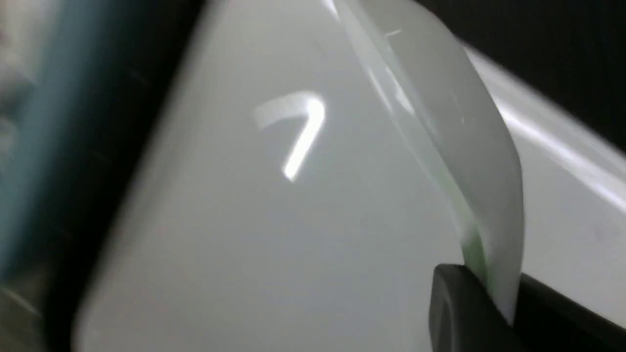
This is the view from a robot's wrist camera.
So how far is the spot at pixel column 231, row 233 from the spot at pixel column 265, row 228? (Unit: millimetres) 18 millimetres
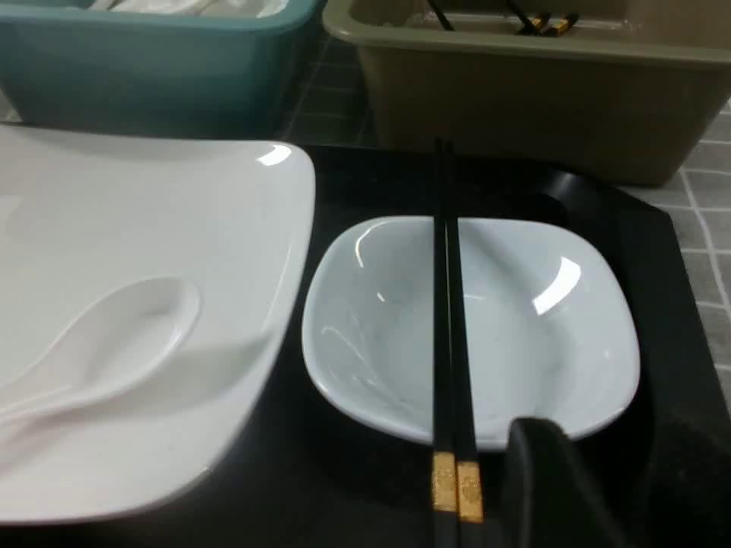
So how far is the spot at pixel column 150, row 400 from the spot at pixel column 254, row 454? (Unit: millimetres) 48 millimetres
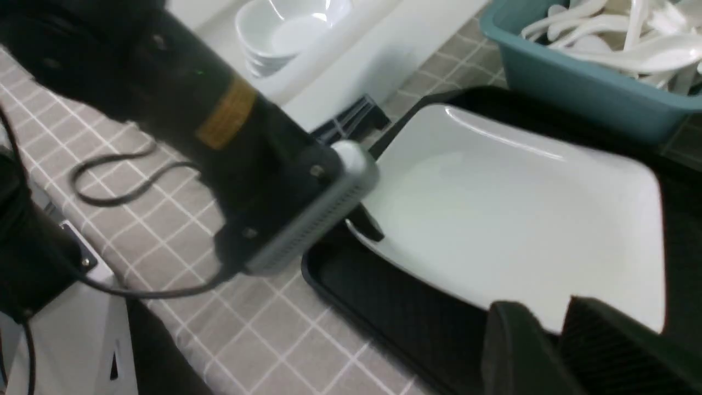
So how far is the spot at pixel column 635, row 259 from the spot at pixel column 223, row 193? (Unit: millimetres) 334 millimetres
